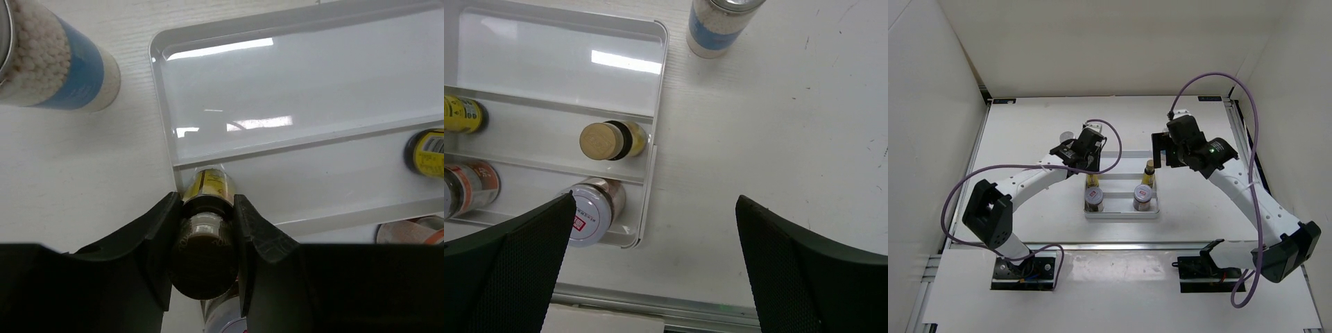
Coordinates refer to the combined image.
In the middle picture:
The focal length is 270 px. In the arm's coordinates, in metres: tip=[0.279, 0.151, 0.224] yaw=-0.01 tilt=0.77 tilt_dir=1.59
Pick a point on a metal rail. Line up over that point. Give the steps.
Metal rail: pixel (673, 305)
Where the gripper would land: (665, 164)
Error right in the image: about 0.014 m
Error up in the image: about -0.206 m
Image right, in the arm's axes = (cos(yaw), sin(yaw)) = (cos(-0.01), sin(-0.01)) = (1.000, -0.010)
Image up, in the arm's axes = (-sin(yaw), cos(yaw)) = (0.010, 1.000)
Move = error right * image right + error up * image up = 0.014 * (1.000, -0.010) + (-0.206) * (0.010, 1.000) = (0.012, -0.206) m
New position = tip + move = (0.279, 0.151) + (0.012, -0.206) = (0.291, -0.055) m
Distance to move = sqrt(0.012^2 + (-0.206)^2) = 0.206 m
Already lined up (within 0.02 m)? 0.206 >= 0.02, so no
